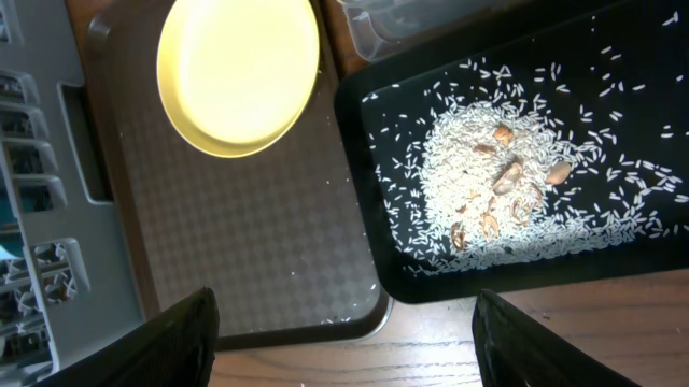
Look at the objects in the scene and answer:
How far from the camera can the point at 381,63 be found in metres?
0.284

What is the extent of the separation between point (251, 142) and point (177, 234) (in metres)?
0.145

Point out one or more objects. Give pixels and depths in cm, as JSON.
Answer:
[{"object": "rice scraps", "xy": [473, 171], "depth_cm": 27.7}, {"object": "black tray", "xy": [364, 125], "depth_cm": 31.0}]

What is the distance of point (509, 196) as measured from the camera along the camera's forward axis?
26.8 cm

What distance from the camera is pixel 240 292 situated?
0.368 metres

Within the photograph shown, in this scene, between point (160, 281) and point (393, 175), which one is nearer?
point (393, 175)

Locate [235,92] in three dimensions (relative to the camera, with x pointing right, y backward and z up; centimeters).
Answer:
(-10.6, -34.9, 9.9)

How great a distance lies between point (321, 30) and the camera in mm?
308

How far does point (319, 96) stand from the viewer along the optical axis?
321 millimetres

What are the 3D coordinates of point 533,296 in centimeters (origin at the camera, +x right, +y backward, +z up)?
(15.1, -27.3, -8.2)

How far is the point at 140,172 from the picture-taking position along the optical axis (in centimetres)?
40.5

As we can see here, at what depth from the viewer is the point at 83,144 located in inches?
16.15

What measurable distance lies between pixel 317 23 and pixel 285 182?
14.7 centimetres

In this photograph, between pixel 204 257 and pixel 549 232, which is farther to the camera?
pixel 204 257

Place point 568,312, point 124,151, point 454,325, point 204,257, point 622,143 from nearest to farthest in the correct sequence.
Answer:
1. point 622,143
2. point 568,312
3. point 454,325
4. point 204,257
5. point 124,151

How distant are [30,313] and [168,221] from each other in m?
0.281

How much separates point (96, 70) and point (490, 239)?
18.73 inches

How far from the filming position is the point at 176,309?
0.082 m
